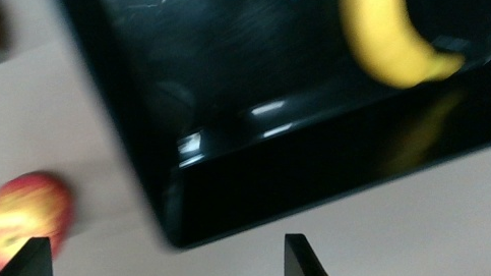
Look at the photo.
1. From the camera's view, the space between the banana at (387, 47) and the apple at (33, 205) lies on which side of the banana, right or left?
left
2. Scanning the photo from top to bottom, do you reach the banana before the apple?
yes
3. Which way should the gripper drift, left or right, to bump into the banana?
right
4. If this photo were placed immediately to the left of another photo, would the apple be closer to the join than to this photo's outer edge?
no
